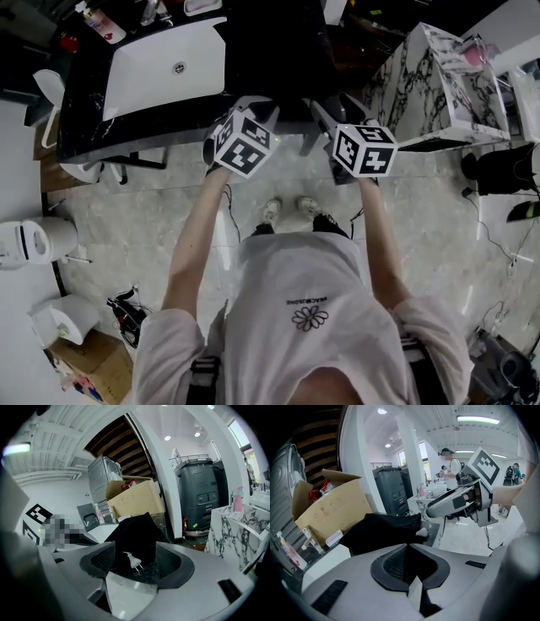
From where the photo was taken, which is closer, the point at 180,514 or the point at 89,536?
the point at 89,536

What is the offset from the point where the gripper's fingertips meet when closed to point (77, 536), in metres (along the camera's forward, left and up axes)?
(0.022, 0.144, -0.014)

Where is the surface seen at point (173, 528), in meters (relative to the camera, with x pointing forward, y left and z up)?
(0.846, -0.565, -0.255)

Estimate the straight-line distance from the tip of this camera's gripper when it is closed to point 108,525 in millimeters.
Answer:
615

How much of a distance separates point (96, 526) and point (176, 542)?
1076 mm

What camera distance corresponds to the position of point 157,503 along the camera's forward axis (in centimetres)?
51.4

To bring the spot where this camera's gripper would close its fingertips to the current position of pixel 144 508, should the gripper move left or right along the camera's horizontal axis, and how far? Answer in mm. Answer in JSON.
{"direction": "right", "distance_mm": 87}

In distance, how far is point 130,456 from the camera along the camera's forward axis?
1.441 m

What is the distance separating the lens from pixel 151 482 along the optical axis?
46.8 cm

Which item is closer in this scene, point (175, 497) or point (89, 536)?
point (89, 536)

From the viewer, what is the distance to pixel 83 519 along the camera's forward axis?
5.921ft

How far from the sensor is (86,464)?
5.121ft

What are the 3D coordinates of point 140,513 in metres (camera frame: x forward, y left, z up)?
(0.593, -0.053, -0.019)

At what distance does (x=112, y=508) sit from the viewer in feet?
2.170

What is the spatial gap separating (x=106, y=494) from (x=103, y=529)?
1.219 feet

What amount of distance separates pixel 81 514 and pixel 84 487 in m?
1.110

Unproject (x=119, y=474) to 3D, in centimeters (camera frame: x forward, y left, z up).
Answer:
(121.2, 32.4, 77.3)

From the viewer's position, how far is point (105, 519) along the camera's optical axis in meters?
0.776

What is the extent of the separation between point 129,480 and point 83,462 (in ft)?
5.583

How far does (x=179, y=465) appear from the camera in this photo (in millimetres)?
624

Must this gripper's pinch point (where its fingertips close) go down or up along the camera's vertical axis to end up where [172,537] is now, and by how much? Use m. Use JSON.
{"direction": "down", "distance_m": 0.371}

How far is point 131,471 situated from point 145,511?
6.294 feet

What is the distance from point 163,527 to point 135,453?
75.89 inches

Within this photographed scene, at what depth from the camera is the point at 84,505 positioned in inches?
76.02

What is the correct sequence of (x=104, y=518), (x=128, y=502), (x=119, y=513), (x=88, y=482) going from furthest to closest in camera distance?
(x=88, y=482), (x=104, y=518), (x=119, y=513), (x=128, y=502)

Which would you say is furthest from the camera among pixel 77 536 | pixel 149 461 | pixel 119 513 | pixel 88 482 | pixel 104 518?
pixel 88 482

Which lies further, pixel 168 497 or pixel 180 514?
pixel 168 497
